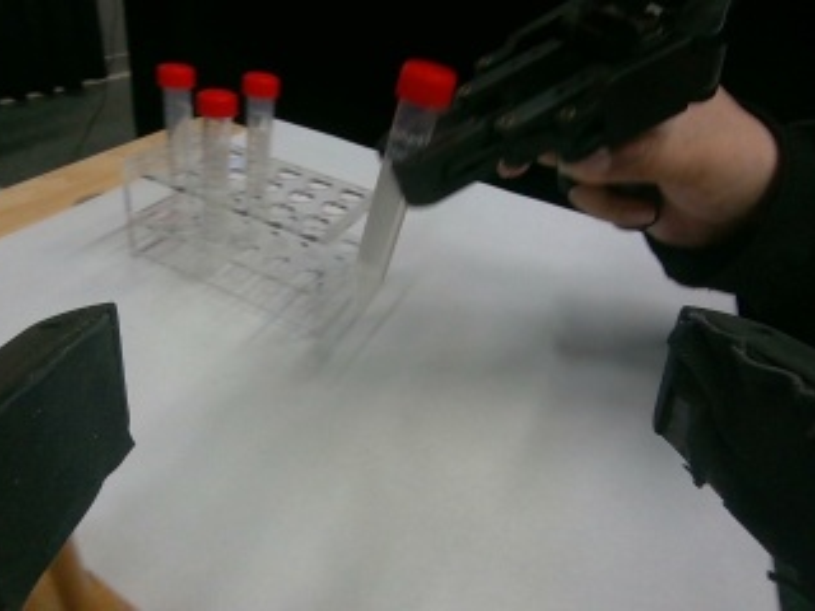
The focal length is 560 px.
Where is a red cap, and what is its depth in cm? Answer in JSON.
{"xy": [426, 77], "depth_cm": 20.7}
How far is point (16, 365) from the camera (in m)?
0.07
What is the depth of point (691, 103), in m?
0.21
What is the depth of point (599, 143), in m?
0.21
